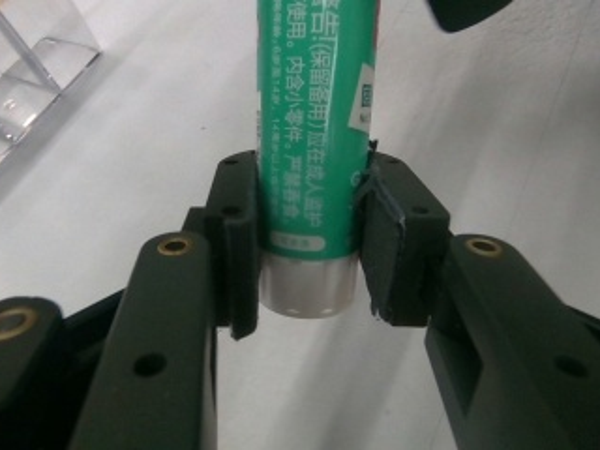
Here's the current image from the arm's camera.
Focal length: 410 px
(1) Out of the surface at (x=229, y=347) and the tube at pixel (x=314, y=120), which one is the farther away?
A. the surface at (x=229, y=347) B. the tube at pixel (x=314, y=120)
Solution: A
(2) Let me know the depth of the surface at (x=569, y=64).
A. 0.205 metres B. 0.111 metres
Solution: A
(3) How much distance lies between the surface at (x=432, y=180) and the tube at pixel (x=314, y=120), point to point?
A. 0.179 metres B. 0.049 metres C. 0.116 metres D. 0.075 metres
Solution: C
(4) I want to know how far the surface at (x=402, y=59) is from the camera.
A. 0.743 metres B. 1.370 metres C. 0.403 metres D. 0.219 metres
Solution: D
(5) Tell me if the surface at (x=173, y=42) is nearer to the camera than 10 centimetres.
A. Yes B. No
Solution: B
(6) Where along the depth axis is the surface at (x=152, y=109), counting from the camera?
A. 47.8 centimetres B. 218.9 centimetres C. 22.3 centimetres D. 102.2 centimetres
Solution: C
